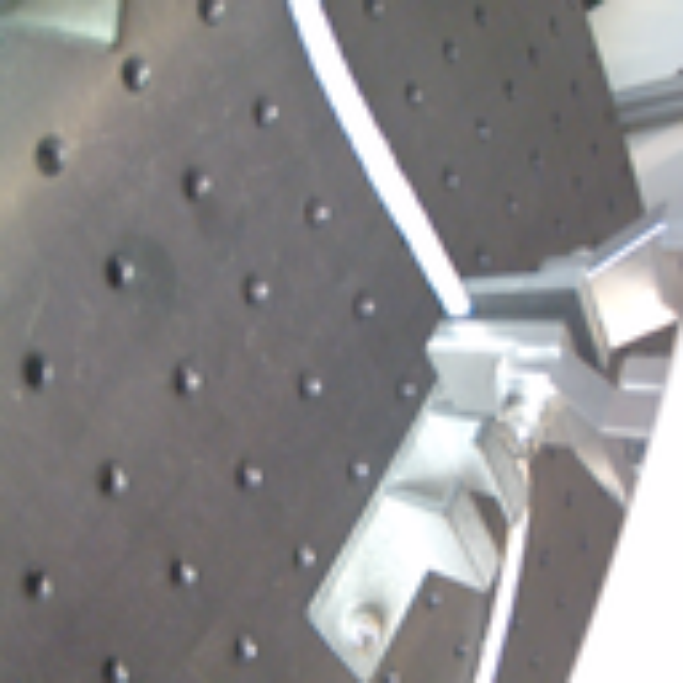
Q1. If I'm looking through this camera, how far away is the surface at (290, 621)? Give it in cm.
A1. 16.2 cm

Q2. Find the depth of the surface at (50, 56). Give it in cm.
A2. 11.8 cm

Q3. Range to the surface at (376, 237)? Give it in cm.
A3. 17.9 cm

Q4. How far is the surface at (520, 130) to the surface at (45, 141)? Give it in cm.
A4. 18.3 cm

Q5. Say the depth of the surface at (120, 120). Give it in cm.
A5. 13.0 cm

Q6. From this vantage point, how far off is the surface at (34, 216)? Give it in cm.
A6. 11.8 cm

